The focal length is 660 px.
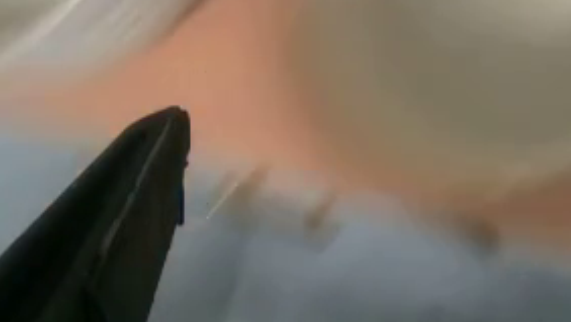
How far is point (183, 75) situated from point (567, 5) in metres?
0.15

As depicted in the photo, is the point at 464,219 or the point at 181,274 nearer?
the point at 464,219

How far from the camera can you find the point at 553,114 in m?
0.21

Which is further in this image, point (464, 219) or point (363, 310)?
point (363, 310)

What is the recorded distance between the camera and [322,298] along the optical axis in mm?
1053

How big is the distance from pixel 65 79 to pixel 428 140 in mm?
167

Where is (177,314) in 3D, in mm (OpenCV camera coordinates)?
(-149, 221, 1007)

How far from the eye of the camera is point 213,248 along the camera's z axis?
3.436 ft

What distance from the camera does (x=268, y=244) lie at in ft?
3.65

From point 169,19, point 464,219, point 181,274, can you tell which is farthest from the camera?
point 181,274

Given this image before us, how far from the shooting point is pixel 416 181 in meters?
0.22

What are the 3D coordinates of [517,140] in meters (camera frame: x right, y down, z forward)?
(0.076, -0.007, 0.209)

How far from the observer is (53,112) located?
0.30m

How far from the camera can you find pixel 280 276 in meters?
1.09

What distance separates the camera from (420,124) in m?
0.23

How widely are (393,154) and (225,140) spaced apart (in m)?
0.07

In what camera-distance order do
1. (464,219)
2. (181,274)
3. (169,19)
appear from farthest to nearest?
(181,274), (169,19), (464,219)

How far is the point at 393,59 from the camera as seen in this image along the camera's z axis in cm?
23.9

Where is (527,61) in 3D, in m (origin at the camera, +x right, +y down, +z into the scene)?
(0.082, -0.034, 0.216)

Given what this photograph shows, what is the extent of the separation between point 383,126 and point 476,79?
0.118 ft

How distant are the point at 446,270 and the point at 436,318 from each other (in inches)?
2.82

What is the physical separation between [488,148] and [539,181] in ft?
0.07
